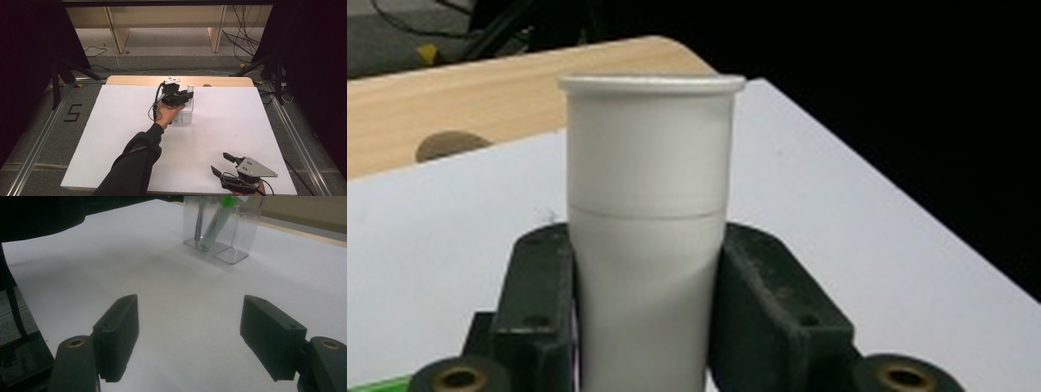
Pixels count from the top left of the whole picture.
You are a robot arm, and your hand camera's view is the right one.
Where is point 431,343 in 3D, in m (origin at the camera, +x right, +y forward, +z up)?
(-0.103, 0.237, -0.058)

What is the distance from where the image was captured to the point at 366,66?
1.362 metres

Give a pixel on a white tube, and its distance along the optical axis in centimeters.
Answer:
(648, 307), 9.4 centimeters

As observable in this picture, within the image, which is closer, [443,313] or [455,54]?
[443,313]

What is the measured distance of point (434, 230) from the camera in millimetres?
279

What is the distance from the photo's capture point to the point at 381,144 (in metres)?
0.332

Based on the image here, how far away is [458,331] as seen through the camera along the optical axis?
0.246 meters

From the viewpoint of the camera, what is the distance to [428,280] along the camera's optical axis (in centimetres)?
25.7

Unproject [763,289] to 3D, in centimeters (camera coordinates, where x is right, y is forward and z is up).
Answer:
(0.9, 8.6, -1.2)

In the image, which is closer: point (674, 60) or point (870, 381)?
point (870, 381)

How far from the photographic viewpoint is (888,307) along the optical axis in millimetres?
364

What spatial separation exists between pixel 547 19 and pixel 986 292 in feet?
3.443

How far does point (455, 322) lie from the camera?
0.248 m

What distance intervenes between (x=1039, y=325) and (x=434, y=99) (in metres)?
0.380

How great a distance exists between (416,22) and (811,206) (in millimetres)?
1434

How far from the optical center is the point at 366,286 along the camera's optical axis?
243mm

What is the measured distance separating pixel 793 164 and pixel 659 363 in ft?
1.134

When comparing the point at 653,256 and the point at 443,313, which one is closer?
the point at 653,256
